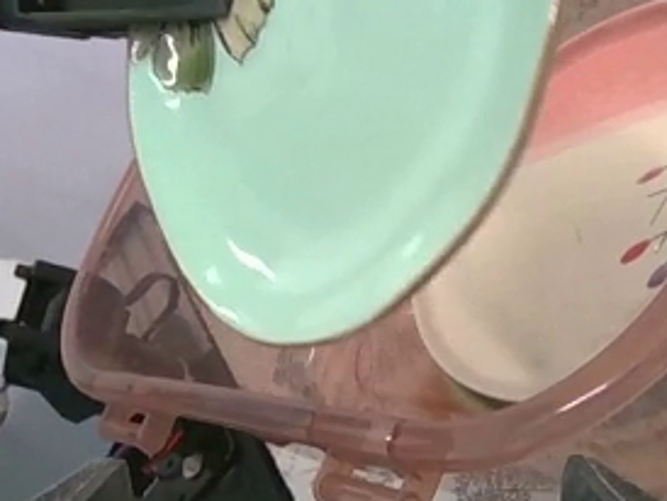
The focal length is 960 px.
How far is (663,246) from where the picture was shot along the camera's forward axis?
38.8 cm

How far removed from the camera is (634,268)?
39.2 cm

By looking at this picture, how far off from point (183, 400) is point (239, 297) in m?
0.123

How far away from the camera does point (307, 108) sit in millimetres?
295

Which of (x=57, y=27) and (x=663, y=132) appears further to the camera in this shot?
(x=663, y=132)

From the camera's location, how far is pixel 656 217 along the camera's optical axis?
1.310 ft

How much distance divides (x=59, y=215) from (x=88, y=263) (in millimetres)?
411

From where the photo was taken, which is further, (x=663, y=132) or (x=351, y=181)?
(x=663, y=132)

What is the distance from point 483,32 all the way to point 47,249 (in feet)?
2.635

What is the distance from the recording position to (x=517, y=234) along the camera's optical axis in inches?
17.76

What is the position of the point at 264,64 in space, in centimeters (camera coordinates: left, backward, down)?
(2.2, -31.2, -5.8)

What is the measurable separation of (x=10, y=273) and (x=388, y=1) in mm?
430

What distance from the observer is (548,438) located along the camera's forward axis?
0.256 meters

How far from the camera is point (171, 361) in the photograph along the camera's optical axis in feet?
1.818

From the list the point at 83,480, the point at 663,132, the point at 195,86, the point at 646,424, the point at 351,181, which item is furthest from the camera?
the point at 663,132

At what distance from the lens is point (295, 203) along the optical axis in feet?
0.962

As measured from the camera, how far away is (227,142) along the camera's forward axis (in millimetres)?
323

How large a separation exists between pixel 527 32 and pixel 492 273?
242 mm

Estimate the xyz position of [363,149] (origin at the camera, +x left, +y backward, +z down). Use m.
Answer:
(-0.009, -0.272, -0.028)

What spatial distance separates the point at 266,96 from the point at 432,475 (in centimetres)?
13.1

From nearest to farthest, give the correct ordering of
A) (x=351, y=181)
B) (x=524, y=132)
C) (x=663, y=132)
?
(x=524, y=132) → (x=351, y=181) → (x=663, y=132)

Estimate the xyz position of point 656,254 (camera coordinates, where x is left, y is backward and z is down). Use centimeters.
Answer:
(-13.2, -38.9, 0.2)

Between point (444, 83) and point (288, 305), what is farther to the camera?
point (288, 305)
